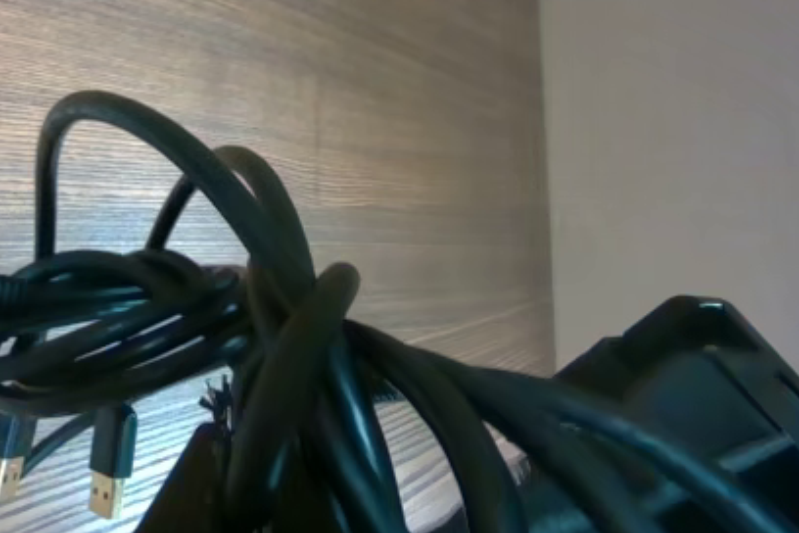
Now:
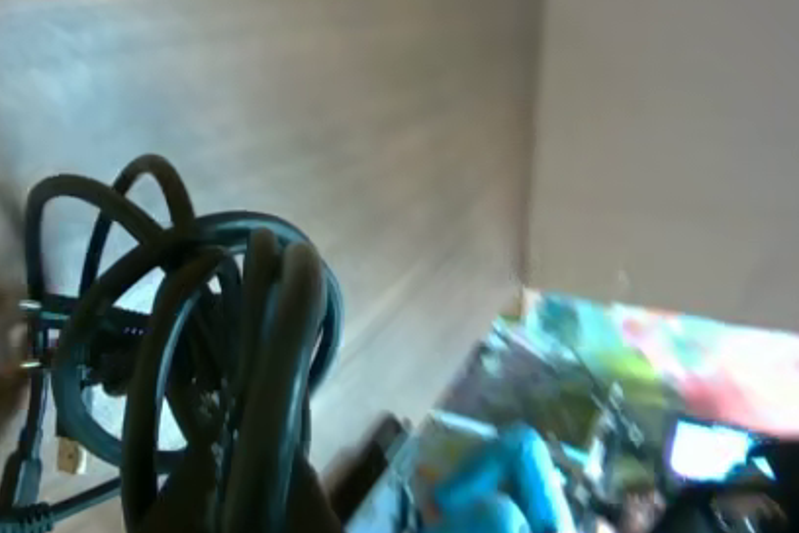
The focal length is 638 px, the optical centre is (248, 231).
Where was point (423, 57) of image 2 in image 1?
[422, 275]
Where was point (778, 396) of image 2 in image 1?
out of view
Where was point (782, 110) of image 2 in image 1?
[773, 346]
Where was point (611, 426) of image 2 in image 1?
out of view
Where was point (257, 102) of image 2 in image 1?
hidden
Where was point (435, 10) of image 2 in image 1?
[431, 241]
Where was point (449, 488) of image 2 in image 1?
out of view
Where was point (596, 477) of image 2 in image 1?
out of view
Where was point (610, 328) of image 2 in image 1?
out of view
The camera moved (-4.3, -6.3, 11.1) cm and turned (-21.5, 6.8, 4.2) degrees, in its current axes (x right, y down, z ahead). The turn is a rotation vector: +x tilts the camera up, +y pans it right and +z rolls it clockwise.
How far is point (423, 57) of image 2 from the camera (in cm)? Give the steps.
In image 1: (422, 275)
Lens distortion: small
Without the rotation = (422, 275) rotated by (21.5, -6.8, -4.2) degrees = (342, 20)
Disparity in x = 342 - 423 = -81 px
Pixels from centre = 342 - 248 = 94 px
Depth = (focal length * move right - pixels from centre * move ahead) / disparity = (638 * (-4.3) - 94 * 11.1) / (-81) = (-2743.4 - 1043.4) / (-81) = -3786.8 / (-81) = 46.8 cm
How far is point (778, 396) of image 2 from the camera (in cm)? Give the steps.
In image 1: out of view, so can't triangulate
Estimated depth ~ 202.3 cm
